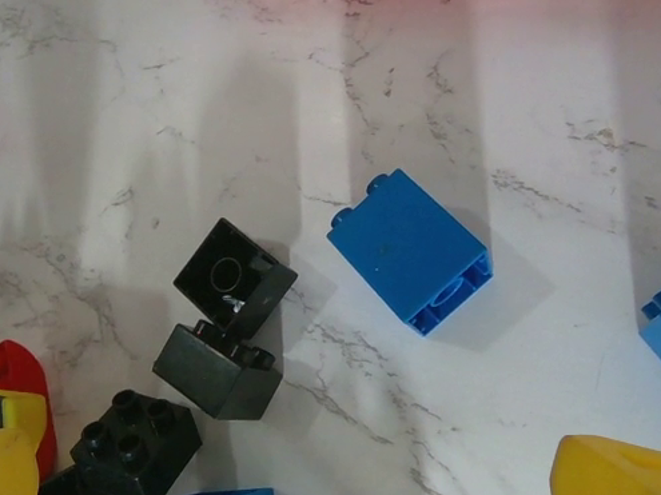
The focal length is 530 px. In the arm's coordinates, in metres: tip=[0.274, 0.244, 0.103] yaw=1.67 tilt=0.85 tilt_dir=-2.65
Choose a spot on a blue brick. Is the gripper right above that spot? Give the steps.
Blue brick: pixel (409, 250)
Spot straight below the gripper: (405, 452)
Offset right in the image ≈ 0.013 m
Offset up in the image ≈ 0.058 m
Image right, in the arm's axes = (cos(yaw), sin(yaw)) = (cos(1.67), sin(1.67)) = (-0.099, 0.995)
Image up, in the arm's axes = (-sin(yaw), cos(yaw)) = (-0.995, -0.099)
Move = offset right * image right + offset up * image up = 0.013 * (-0.099, 0.995) + 0.058 * (-0.995, -0.099) = (-0.059, 0.007) m
New position = tip + move = (0.274, 0.244) + (-0.059, 0.007) = (0.215, 0.251) m
Length of the move = sqrt((-0.059)^2 + 0.007^2) = 0.059 m
Lined up (within 0.02 m)? 0.059 >= 0.02, so no
